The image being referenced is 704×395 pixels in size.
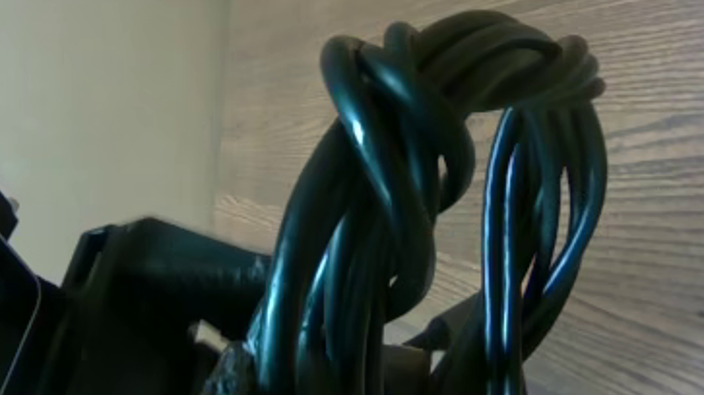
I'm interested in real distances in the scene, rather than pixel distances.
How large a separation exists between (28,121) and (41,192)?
11.8 cm

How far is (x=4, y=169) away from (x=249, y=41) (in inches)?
17.37

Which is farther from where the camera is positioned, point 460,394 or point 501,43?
point 460,394

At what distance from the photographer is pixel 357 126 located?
0.097m

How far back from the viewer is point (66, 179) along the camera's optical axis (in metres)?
1.001

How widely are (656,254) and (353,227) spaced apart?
0.349 metres

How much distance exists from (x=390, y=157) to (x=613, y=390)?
38.2cm

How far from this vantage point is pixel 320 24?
2.542ft

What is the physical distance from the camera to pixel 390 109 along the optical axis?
0.329 ft

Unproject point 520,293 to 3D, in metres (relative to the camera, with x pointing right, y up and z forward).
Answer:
(0.042, -0.024, 0.164)

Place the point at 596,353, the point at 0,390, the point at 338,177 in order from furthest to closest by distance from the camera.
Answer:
the point at 596,353, the point at 0,390, the point at 338,177

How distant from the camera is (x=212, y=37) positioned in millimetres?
1085

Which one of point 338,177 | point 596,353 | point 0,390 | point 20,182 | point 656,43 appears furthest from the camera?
point 20,182

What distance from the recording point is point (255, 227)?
3.082ft

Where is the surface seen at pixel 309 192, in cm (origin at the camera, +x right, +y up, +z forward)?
(-0.7, 0.1, 10.0)

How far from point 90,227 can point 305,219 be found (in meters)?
1.023

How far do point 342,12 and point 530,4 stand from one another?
297mm

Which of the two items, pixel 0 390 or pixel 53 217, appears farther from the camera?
pixel 53 217

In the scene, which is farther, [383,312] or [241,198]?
[241,198]

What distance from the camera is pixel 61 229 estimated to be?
1005mm

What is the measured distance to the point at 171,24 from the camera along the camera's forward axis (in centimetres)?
104.3

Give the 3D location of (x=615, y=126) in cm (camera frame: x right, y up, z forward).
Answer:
(17.0, 4.7, 42.2)

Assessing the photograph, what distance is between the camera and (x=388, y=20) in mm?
647
